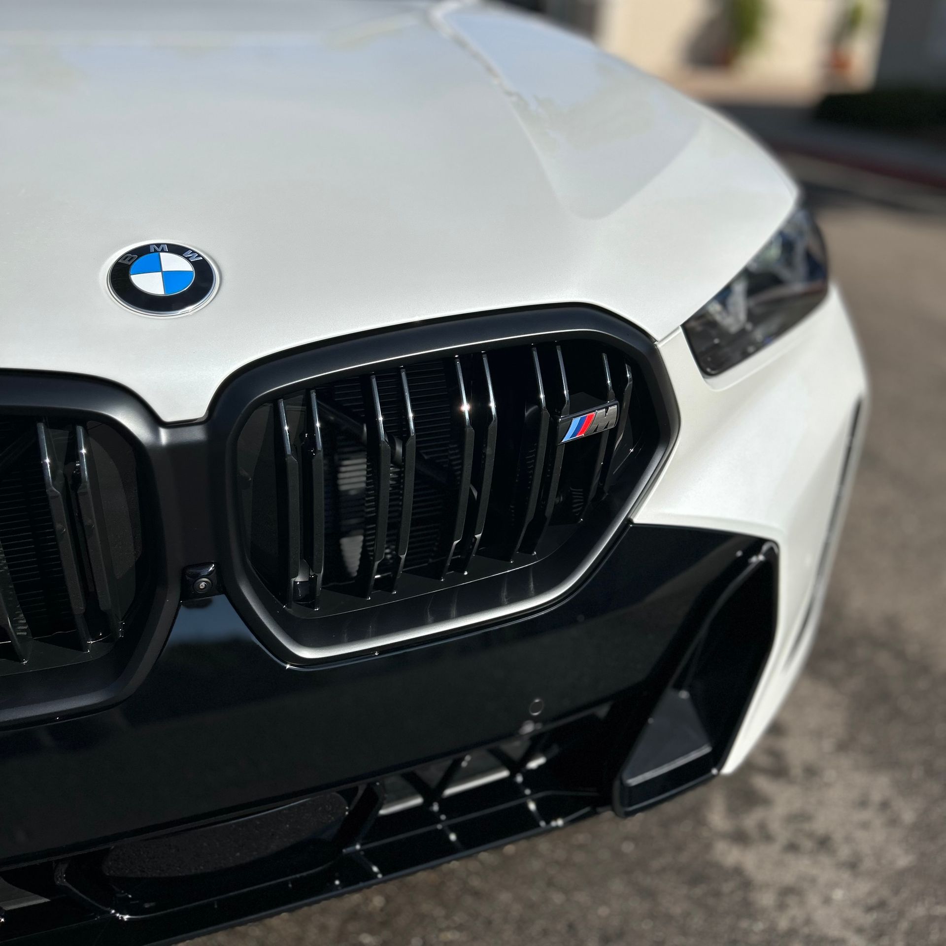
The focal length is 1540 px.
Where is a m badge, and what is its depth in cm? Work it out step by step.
Position in the image: (588, 423)
Opposite edges: (558, 434), (617, 412)
Size in pixels = √((617 − 558)² + (434 − 412)²) = 63 px
Actual size ≈ 7.6 cm
Distance from the camera = focal length × actual size / size in pixels = 1540 × 7.6 / 63 = 185.8 cm
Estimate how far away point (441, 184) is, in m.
1.94
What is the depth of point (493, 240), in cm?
187.2
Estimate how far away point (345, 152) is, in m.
1.98
